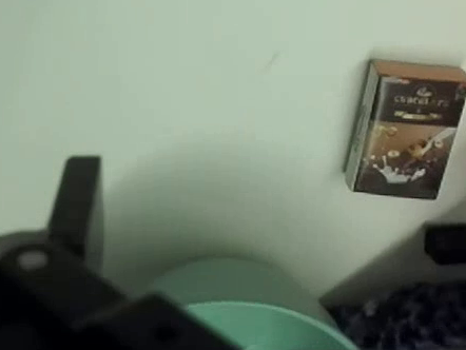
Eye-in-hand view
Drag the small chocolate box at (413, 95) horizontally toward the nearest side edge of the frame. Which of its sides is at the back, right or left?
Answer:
left
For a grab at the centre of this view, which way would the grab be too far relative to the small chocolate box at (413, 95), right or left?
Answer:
left
